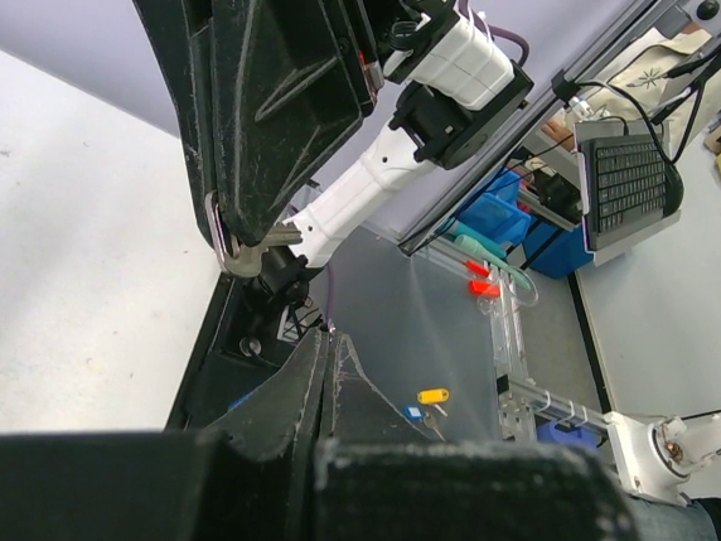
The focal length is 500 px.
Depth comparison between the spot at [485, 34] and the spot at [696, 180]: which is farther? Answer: The spot at [696, 180].
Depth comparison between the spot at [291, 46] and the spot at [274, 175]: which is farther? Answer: The spot at [291, 46].
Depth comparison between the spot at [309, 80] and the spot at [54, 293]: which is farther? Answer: The spot at [54, 293].
